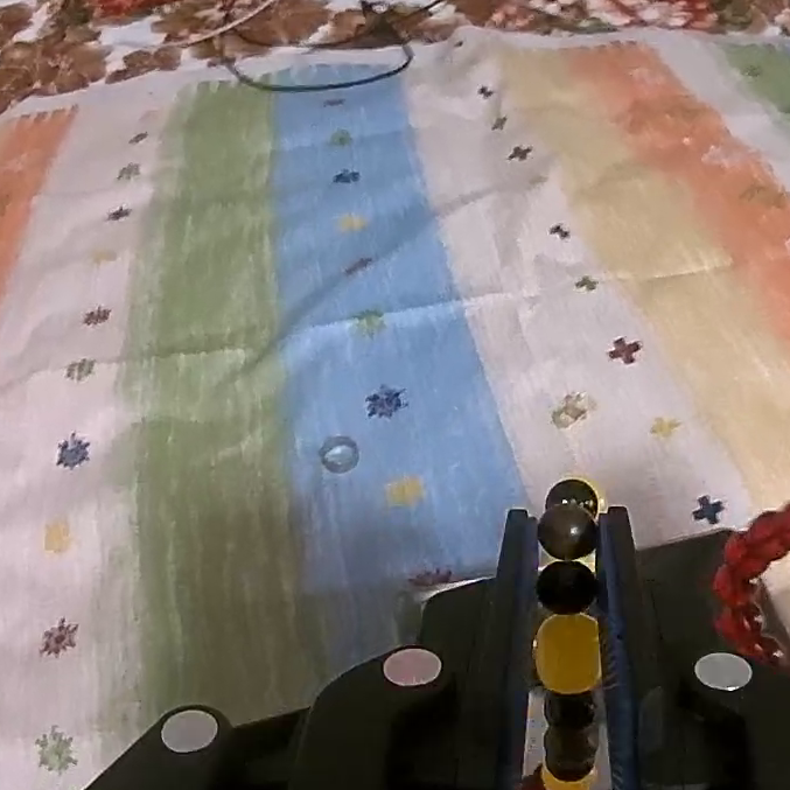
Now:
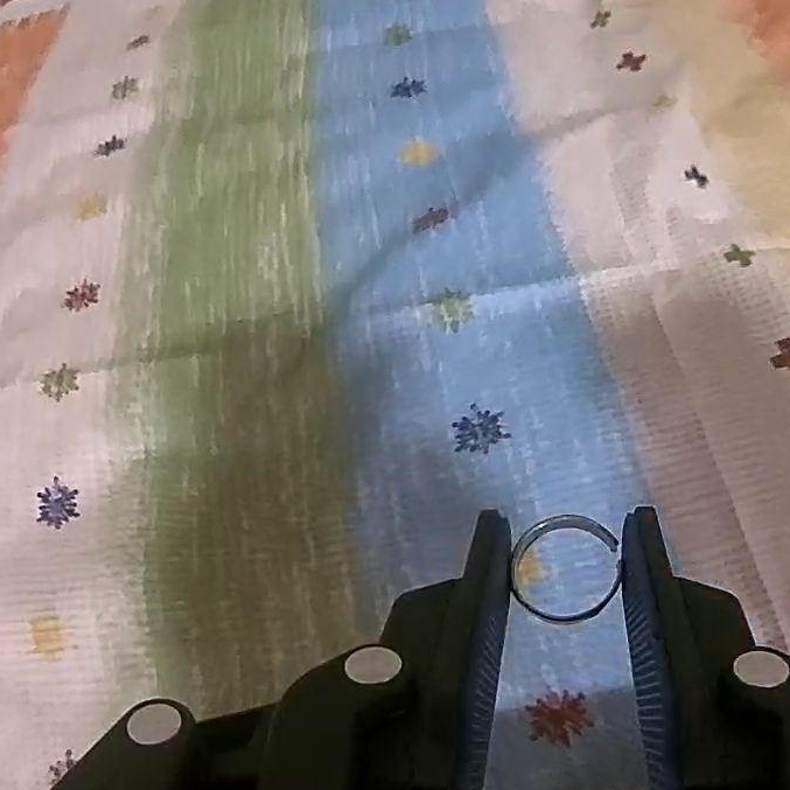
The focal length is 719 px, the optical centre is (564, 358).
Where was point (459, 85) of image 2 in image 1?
[384, 175]
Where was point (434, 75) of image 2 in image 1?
[366, 167]
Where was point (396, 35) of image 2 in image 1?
[339, 138]
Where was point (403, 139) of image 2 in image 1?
[341, 213]
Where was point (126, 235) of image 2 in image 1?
[131, 276]
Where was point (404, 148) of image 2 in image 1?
[341, 219]
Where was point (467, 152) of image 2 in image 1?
[388, 221]
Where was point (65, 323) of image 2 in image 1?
[84, 334]
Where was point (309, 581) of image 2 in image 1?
[257, 496]
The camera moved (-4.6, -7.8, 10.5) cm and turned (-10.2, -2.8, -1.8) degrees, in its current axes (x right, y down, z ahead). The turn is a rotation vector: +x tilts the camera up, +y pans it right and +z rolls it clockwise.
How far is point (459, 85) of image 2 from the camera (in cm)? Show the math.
Match in image 1: (384, 175)
Lens distortion: too large to triangulate
Estimated depth ≈ 40.6 cm
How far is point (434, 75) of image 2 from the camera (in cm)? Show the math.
Match in image 1: (366, 167)
Lens distortion: too large to triangulate
Estimated depth ≈ 41.1 cm
